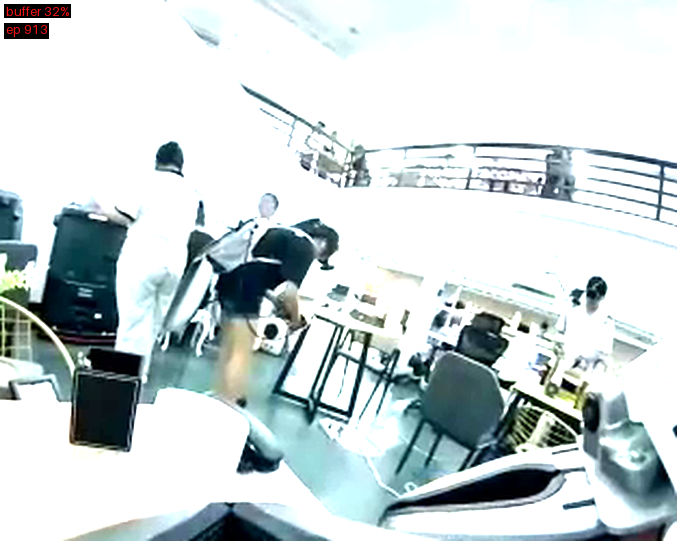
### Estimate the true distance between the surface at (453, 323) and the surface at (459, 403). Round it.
3.3 metres

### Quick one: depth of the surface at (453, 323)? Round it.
4.8 metres

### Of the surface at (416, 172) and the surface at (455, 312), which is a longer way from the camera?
the surface at (416, 172)

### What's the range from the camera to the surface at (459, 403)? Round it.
1.6 metres

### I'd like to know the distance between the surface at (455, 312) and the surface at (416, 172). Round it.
2.3 metres

